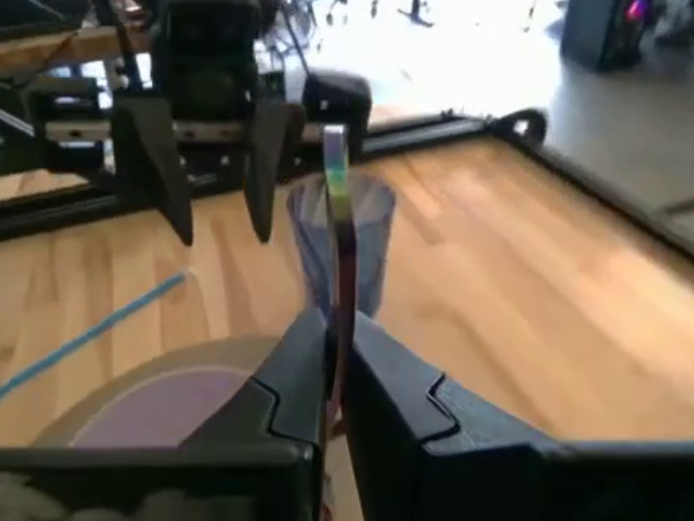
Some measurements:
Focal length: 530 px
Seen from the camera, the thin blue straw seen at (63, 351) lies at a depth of 45.1 cm.
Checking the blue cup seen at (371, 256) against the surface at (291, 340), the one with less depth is the surface at (291, 340).
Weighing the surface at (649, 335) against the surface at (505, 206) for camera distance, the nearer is the surface at (649, 335).
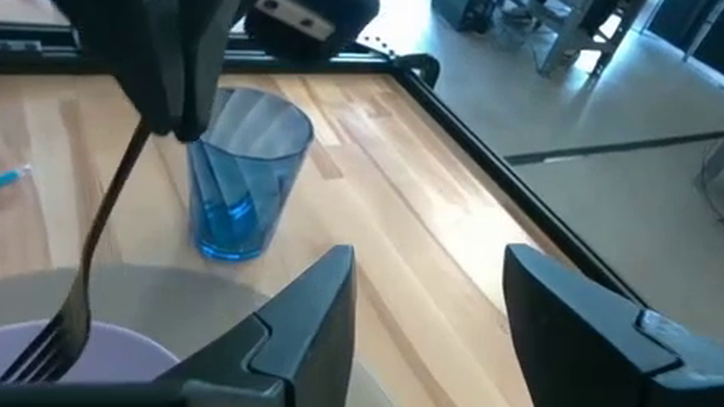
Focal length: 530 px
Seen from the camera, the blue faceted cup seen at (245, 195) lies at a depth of 37.3 cm.
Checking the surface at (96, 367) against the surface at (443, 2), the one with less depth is the surface at (96, 367).
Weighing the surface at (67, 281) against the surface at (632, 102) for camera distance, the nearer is the surface at (67, 281).
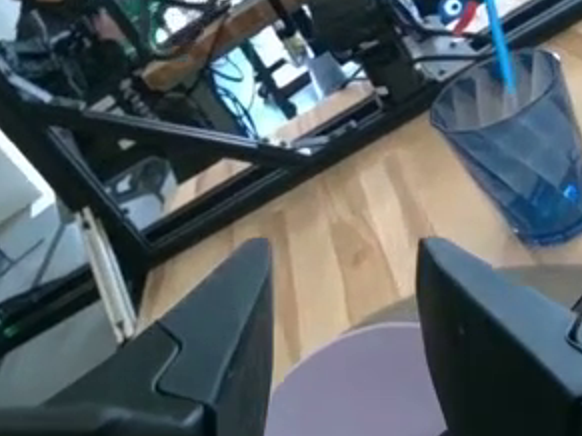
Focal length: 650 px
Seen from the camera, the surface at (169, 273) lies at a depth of 74.0 cm.
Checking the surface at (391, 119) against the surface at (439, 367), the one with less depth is the surface at (439, 367).
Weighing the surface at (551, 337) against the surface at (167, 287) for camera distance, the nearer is the surface at (551, 337).
